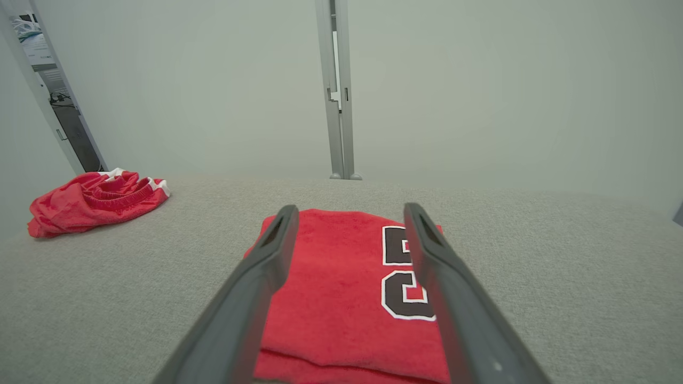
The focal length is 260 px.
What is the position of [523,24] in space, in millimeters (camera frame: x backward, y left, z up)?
(-578, -411, 379)

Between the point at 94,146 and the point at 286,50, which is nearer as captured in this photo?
the point at 286,50

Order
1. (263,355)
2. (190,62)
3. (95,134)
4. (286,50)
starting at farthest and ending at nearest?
(95,134), (190,62), (286,50), (263,355)

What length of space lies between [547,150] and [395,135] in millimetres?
400

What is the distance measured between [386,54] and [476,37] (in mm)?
212

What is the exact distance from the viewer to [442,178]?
786mm

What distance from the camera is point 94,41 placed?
2.784 ft

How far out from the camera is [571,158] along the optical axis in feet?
2.229

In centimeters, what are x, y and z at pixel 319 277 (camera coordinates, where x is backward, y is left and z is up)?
(-24.2, 2.0, -7.9)

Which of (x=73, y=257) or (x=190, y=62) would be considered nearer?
(x=73, y=257)

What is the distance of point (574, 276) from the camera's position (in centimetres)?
26.1

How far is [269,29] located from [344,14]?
0.213 meters

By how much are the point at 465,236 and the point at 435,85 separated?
1.623 ft

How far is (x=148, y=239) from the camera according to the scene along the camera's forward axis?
36.5 cm

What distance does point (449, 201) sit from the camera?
0.410m

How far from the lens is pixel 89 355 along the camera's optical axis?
227 mm

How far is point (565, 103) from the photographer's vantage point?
24.68 inches

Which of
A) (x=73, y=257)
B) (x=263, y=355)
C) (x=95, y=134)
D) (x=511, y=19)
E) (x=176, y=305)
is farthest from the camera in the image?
(x=95, y=134)

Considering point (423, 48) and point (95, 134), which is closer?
point (423, 48)

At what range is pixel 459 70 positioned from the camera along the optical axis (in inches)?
25.63

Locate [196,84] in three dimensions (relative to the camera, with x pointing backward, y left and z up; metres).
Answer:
(-0.838, 0.468, 0.347)

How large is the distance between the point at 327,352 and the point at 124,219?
40.4 centimetres

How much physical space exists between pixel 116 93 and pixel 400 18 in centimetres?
100.3
